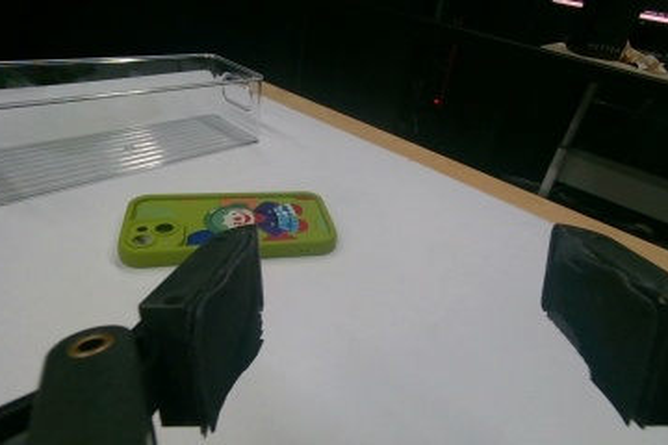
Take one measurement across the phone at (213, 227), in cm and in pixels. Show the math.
True span ≈ 15.0 cm
Opposite edges: (122, 232), (333, 222)
Apparent span = √((333 − 122)² + (232 − 222)²) = 211 px
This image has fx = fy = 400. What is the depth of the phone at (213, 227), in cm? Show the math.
Distance = focal length × true span ÷ apparent span = 400 × 15.0 ÷ 211 = 28.4 cm
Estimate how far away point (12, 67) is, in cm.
34.6
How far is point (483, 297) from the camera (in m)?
0.298
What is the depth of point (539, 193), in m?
1.628
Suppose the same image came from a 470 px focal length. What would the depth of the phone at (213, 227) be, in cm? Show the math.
Distance = focal length × true span ÷ apparent span = 470 × 15.0 ÷ 211 = 33.4 cm
